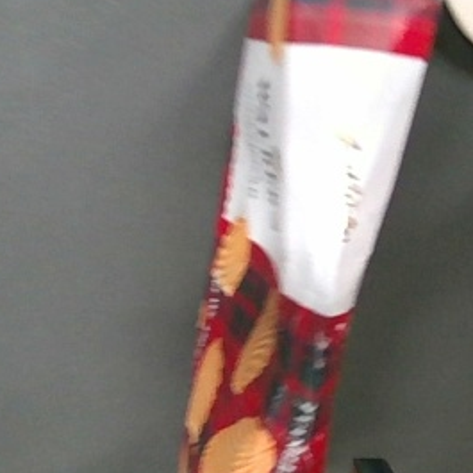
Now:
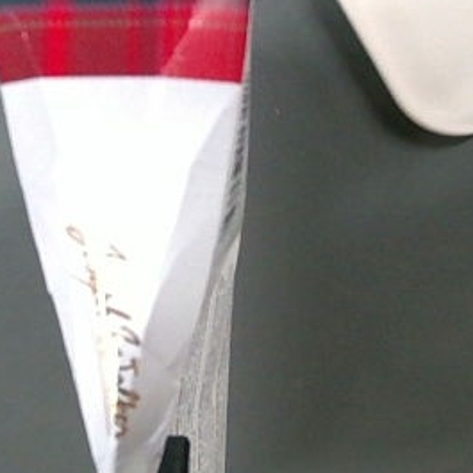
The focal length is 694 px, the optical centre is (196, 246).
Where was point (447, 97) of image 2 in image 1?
out of view
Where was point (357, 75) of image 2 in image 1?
out of view
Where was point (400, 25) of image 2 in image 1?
out of view
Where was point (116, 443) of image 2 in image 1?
moved
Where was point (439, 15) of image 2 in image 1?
out of view
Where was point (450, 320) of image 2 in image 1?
out of view
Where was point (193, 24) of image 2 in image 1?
moved
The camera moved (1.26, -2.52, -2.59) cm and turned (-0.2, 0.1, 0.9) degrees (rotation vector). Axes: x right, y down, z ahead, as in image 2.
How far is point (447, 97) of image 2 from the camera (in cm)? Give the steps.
Match in image 1: out of view, so can't triangulate
Depth ~ 29.5 cm
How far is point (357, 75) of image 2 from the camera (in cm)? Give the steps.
Match in image 1: out of view, so can't triangulate
Depth ~ 29.9 cm
